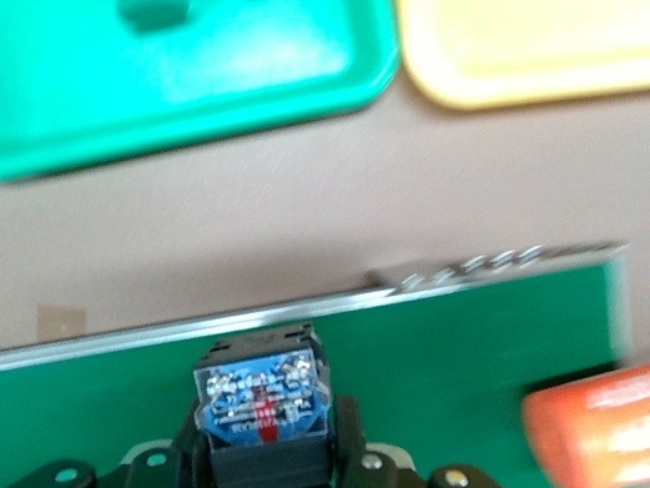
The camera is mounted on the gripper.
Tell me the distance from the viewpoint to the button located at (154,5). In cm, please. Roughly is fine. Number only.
25

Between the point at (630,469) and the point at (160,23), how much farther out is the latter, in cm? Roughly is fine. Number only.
4

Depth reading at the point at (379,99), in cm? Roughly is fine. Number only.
29

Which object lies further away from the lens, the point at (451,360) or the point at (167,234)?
point at (167,234)

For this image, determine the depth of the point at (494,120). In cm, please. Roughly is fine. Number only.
29

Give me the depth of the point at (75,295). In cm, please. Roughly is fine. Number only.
29

